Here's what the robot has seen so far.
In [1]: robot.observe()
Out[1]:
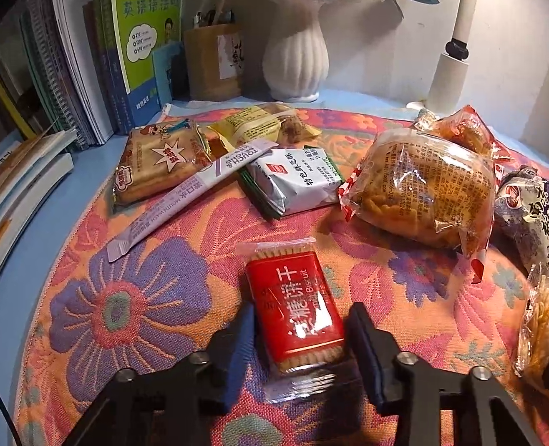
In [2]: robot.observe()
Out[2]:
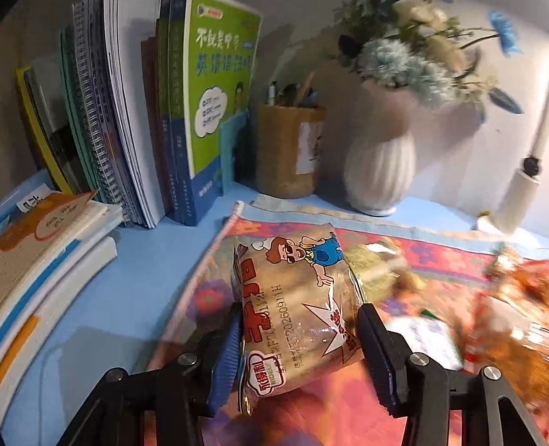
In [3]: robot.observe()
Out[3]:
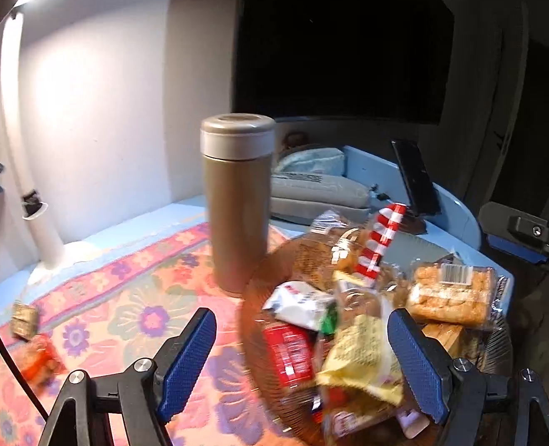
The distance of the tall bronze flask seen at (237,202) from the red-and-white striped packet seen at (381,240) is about 13.2 cm.
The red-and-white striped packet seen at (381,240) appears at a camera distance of 19.8 cm.
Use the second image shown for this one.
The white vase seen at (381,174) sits 27.8 cm from the camera.
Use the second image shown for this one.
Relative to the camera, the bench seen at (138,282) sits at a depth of 21.4 cm.
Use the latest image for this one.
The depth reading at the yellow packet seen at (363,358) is 13.2 cm.
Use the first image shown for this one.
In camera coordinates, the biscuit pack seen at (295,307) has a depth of 10.9 cm.
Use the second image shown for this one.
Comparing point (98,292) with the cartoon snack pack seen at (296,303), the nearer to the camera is the cartoon snack pack seen at (296,303).
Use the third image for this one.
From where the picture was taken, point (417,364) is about 6.9 cm away.
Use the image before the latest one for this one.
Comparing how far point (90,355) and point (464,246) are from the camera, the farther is point (464,246).
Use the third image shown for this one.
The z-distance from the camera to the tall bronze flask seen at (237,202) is 23.6 cm.
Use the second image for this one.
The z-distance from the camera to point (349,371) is 13.9 cm.
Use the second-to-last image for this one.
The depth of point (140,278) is 21.8 cm.
